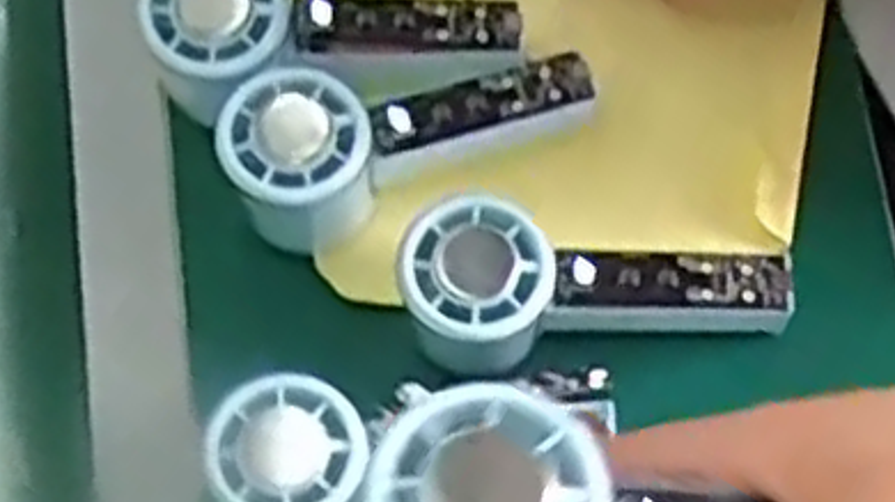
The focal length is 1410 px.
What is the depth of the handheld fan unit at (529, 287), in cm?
55.1
